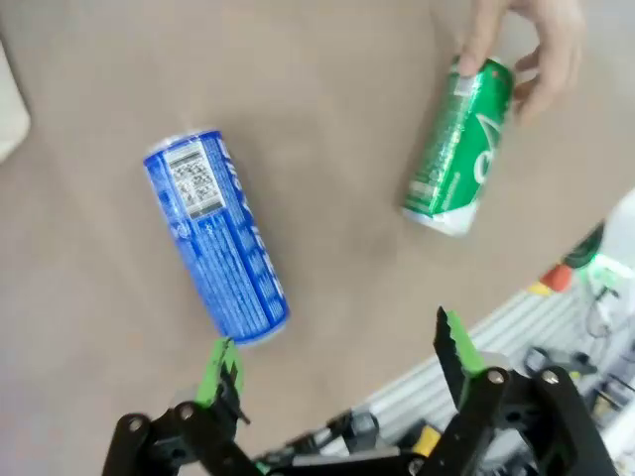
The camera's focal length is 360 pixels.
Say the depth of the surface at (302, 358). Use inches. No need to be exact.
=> 11 inches
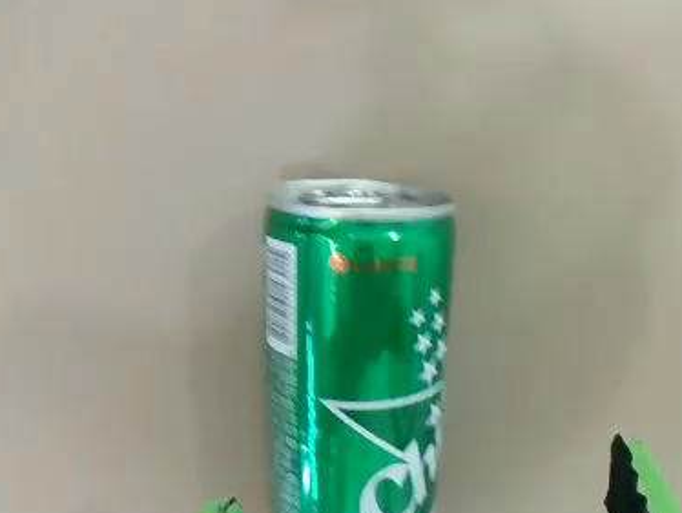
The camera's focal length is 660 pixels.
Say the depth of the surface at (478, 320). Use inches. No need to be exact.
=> 8 inches
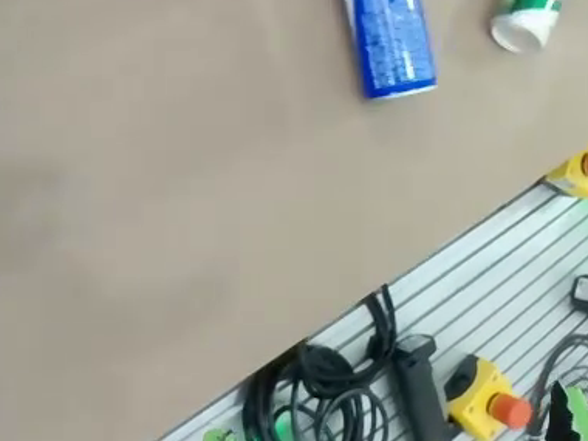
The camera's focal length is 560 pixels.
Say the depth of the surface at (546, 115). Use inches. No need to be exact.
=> 20 inches
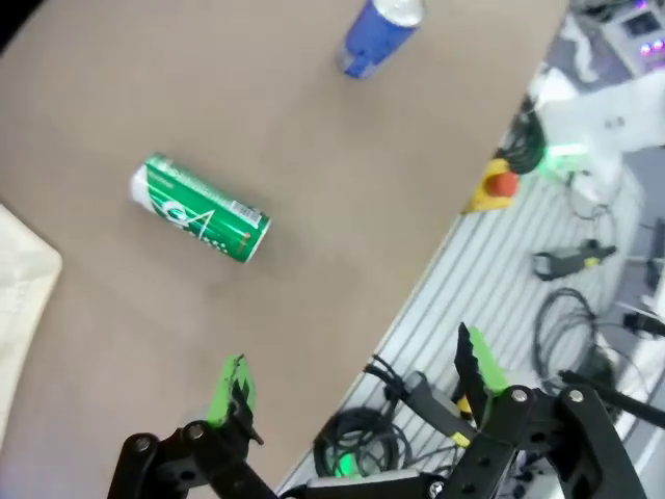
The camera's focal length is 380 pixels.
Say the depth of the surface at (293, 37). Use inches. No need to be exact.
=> 15 inches
